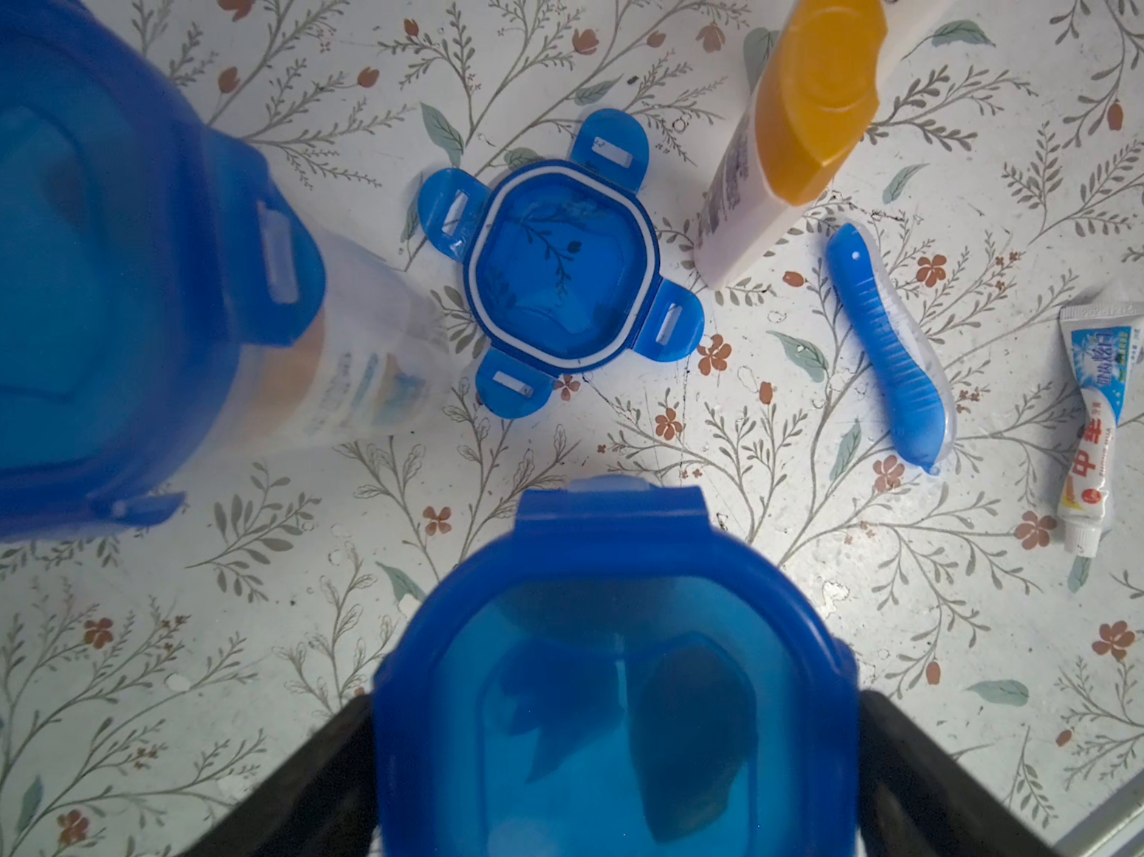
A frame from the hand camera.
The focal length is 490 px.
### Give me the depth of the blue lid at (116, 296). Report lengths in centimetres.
8.0 centimetres

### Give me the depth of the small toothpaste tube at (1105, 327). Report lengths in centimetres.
21.8 centimetres

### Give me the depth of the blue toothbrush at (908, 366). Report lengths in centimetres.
21.5 centimetres

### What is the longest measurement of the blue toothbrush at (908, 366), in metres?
0.106 metres

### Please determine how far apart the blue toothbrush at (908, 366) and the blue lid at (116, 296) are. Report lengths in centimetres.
24.6 centimetres

